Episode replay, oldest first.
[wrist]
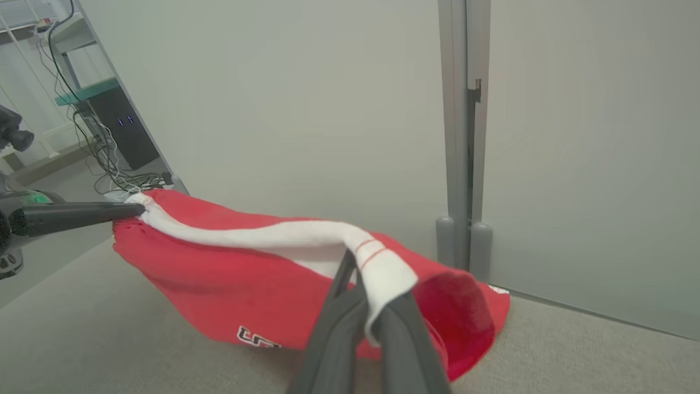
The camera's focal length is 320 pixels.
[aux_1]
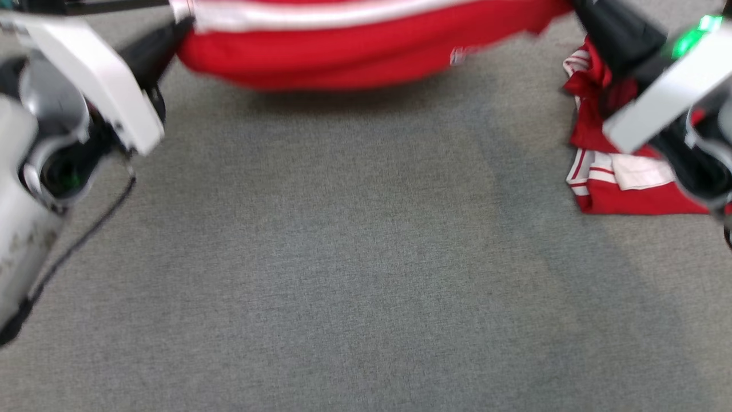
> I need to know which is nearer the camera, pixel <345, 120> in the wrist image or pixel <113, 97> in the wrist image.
pixel <345, 120> in the wrist image
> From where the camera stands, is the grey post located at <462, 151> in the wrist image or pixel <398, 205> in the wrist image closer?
the grey post located at <462, 151> in the wrist image
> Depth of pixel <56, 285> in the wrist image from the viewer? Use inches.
about 19.0 in
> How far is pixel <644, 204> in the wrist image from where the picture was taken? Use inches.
about 17.1 in
